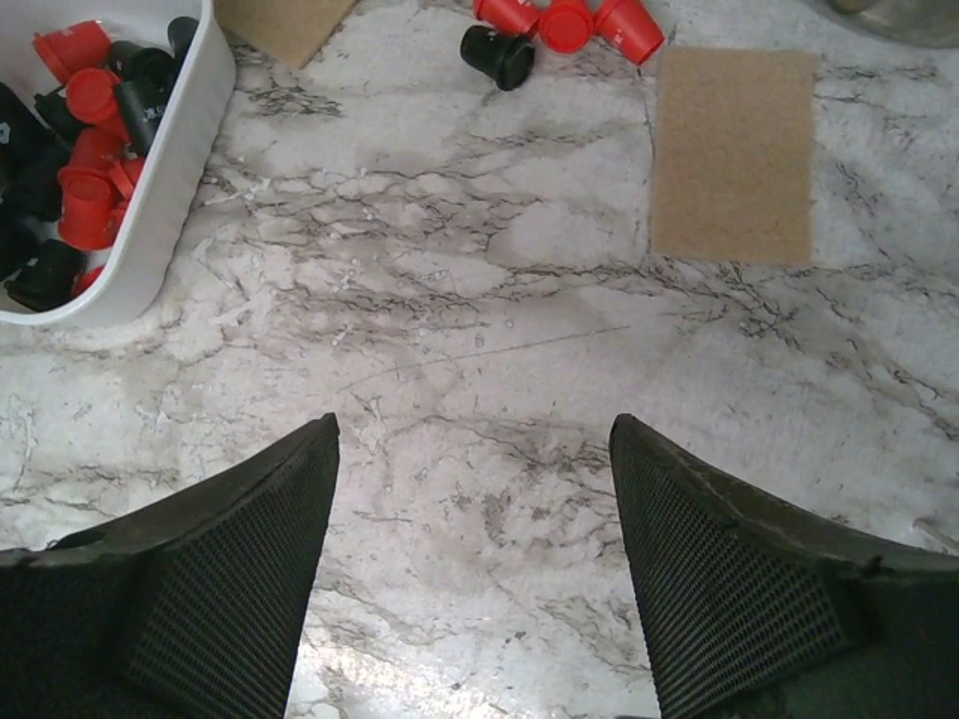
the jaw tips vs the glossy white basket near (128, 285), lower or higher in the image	lower
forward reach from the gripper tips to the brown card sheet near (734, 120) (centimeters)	28.7
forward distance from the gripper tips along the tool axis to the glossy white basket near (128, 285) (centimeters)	17.5
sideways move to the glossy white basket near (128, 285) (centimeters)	left: 20.5
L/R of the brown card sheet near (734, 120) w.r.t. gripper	right
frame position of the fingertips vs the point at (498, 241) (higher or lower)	lower
